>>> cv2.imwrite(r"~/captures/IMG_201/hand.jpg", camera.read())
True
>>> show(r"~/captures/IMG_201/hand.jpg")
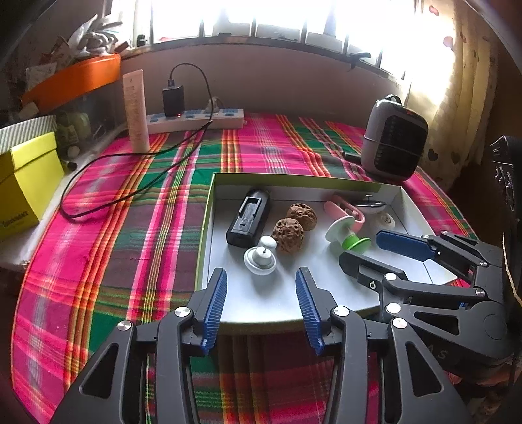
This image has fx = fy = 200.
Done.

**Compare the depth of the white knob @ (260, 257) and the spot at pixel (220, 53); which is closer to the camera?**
The white knob @ (260, 257).

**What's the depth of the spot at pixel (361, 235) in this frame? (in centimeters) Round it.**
20 cm.

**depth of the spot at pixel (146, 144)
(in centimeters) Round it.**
29 cm.

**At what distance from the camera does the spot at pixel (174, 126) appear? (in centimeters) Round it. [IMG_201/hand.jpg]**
35 cm.

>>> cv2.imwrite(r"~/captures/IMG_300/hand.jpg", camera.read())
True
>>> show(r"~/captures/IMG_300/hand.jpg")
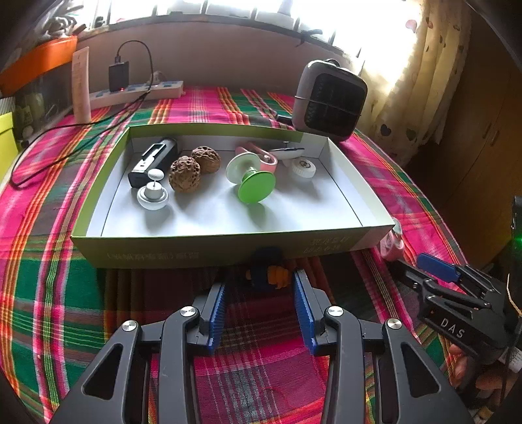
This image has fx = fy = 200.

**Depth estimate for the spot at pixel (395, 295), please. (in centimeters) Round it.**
15 cm.

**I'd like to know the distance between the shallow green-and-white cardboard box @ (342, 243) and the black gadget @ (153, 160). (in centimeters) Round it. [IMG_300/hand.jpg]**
17 cm.

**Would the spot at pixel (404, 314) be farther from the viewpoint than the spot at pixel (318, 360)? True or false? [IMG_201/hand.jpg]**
False.

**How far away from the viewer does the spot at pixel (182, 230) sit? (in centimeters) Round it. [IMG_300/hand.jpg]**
14 cm.

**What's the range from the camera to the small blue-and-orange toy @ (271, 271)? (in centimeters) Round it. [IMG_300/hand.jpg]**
12 cm.

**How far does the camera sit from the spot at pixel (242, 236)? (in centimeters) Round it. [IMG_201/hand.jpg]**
16 cm.

